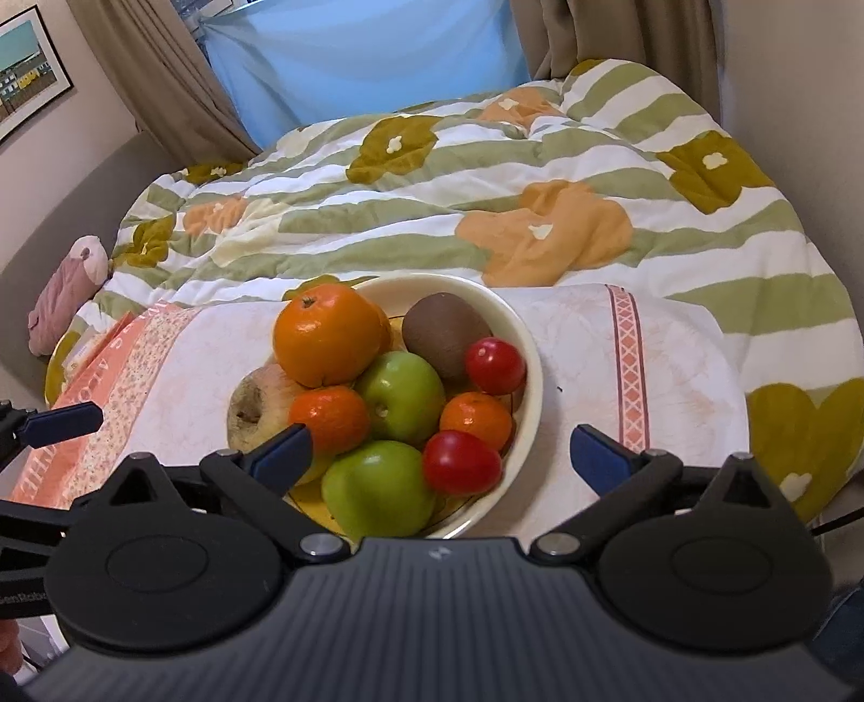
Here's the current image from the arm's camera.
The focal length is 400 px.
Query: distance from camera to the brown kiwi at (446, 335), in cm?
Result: About 23.7 centimetres
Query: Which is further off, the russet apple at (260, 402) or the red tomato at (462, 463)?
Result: The russet apple
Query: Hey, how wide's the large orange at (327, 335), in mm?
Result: About 60 millimetres
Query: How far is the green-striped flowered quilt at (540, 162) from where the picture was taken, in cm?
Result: About 67.7 centimetres
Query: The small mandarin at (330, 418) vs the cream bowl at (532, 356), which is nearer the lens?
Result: The small mandarin
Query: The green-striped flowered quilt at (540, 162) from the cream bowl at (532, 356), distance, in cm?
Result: About 58.4 centimetres
